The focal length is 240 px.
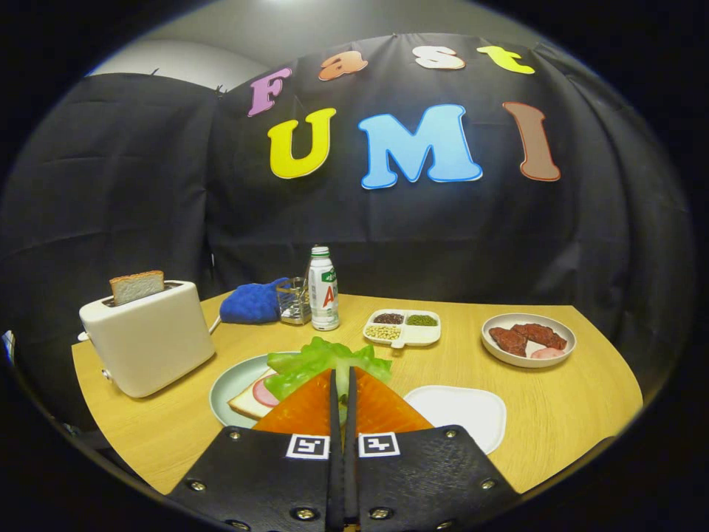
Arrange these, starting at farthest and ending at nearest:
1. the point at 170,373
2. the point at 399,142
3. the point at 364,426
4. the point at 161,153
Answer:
the point at 161,153 → the point at 399,142 → the point at 170,373 → the point at 364,426

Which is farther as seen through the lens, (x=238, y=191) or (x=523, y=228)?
(x=238, y=191)

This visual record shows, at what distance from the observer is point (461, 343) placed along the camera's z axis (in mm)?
425

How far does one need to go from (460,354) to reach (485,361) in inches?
2.09

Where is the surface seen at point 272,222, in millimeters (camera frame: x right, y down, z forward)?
(-314, -194, 887)

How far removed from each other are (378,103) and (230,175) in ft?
2.436

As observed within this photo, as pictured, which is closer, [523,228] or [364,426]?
[364,426]

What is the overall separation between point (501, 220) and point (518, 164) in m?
0.205

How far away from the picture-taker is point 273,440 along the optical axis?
0.056 m

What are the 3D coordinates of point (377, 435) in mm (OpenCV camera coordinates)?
(9, 65, 62)

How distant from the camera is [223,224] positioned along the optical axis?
1012 mm

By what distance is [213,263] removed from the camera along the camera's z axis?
113.4cm

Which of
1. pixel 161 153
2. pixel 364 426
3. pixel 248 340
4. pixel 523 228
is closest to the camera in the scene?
pixel 364 426

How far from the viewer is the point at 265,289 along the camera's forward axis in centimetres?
63.2

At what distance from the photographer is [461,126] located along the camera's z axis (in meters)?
0.542

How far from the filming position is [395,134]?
632 mm

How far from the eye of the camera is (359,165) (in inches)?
27.92

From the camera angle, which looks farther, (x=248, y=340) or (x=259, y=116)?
(x=259, y=116)

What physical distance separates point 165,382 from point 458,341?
1.807ft

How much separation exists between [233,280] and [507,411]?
1.161 m

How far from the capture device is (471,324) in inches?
20.38

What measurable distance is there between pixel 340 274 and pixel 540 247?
0.645 m

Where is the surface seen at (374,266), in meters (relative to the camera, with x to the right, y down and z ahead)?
(0.063, 0.001, 0.748)
